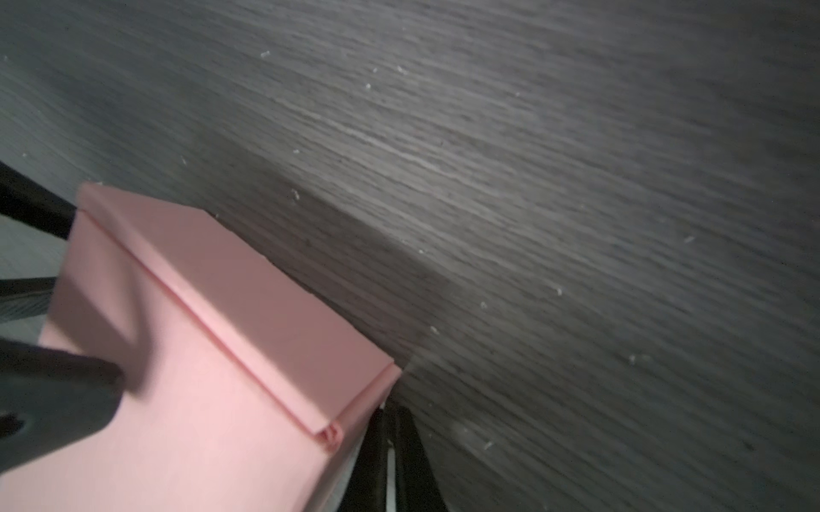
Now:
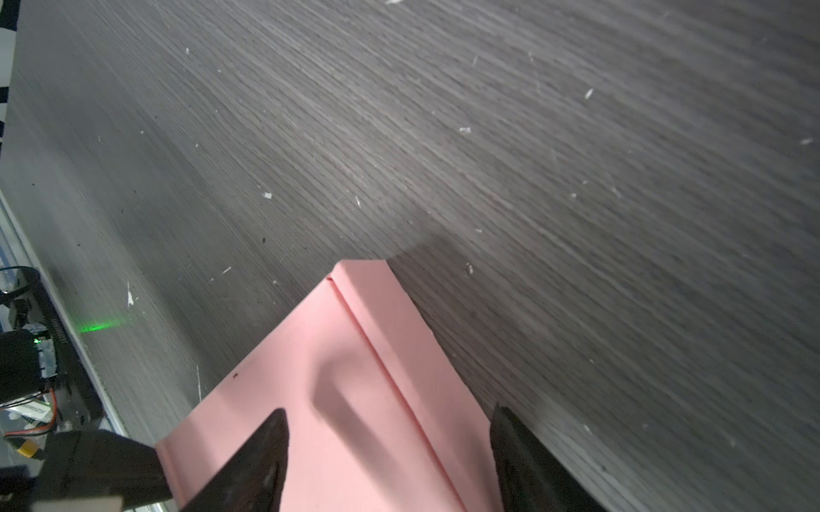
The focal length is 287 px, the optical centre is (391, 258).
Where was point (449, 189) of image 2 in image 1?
[263, 118]
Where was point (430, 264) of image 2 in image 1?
[259, 203]
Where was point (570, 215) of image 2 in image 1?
[370, 107]
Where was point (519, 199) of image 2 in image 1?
[325, 106]
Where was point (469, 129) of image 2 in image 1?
[269, 53]
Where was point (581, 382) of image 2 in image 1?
[417, 279]
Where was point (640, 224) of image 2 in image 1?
[428, 95]
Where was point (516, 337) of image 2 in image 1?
[350, 252]
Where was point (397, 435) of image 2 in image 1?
[175, 370]
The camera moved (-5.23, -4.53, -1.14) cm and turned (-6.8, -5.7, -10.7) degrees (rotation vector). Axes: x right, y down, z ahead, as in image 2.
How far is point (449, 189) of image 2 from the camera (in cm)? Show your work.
Match in image 1: (263, 118)
Lens distortion: small, but non-square pixels can throw off triangulation
Depth by eye ≈ 12.1 cm
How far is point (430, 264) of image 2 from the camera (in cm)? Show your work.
Match in image 1: (259, 203)
Lens distortion: small
Corrected for the turn = (259, 203) rotated by (6.8, 5.7, 10.7) degrees = (304, 149)
Parallax in x = 304 - 430 = -126 px
Pixels from centre = 304 - 391 = -87 px
Depth = (focal length · move right - pixels from centre · move ahead) / parallax = (287 · (-5.23) - (-87) · (-1.14)) / (-126) = (-1501.01 - 99.18) / (-126) = -1600.19 / (-126) = 12.7 cm
